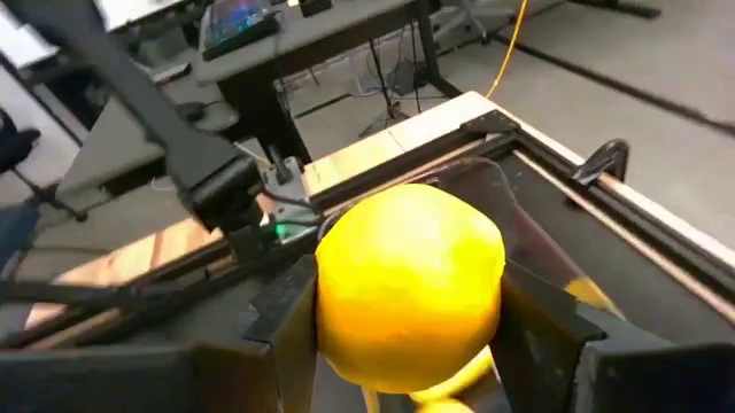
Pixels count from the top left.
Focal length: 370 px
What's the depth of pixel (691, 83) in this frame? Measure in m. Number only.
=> 1.79
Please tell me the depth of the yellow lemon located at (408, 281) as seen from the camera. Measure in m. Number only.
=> 0.08
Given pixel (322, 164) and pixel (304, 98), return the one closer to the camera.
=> pixel (322, 164)
